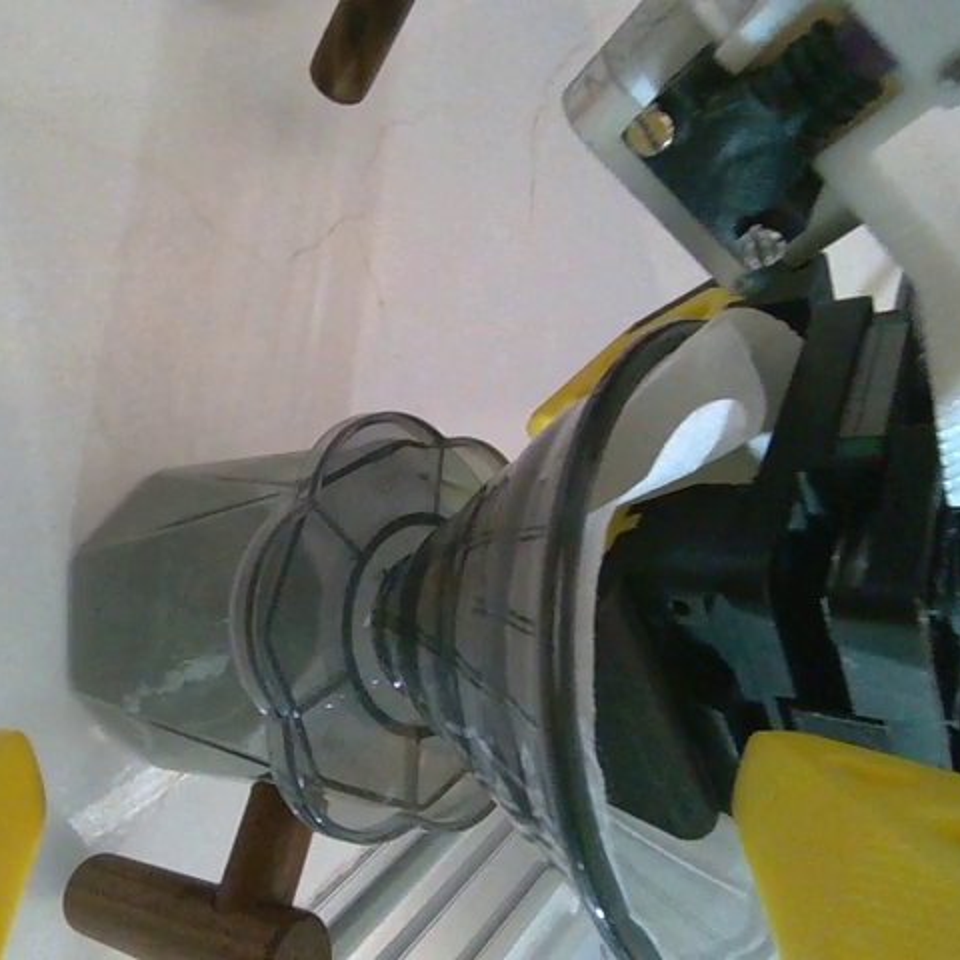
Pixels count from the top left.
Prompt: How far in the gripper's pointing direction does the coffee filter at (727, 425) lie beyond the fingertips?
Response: Around 4.7 centimeters forward.

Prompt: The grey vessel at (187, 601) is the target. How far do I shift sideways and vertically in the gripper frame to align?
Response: You'd move 4.5 centimeters to the left and 3.0 centimeters down.

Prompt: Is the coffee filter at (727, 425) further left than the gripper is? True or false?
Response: False

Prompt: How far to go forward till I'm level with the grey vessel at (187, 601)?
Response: Around 7.8 centimeters forward.

